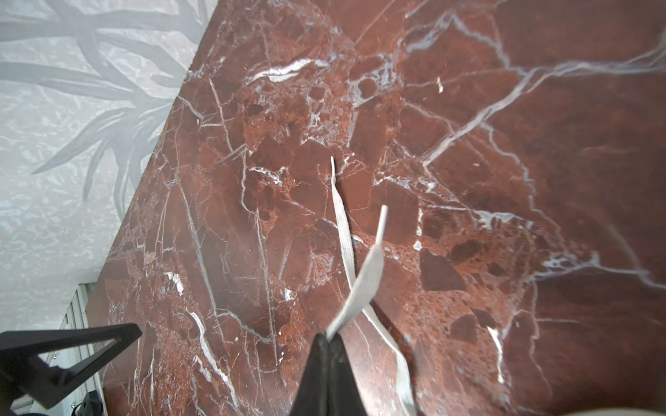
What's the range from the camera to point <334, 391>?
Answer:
6.5 cm
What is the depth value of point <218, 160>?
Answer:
30.4 cm
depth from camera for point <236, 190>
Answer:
27.6 cm
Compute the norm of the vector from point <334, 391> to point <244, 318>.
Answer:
20.1 cm
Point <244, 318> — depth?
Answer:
23.8 cm
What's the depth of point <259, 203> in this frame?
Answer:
25.3 cm
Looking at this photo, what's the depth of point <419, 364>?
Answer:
15.3 cm
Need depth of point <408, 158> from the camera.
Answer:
17.8 cm
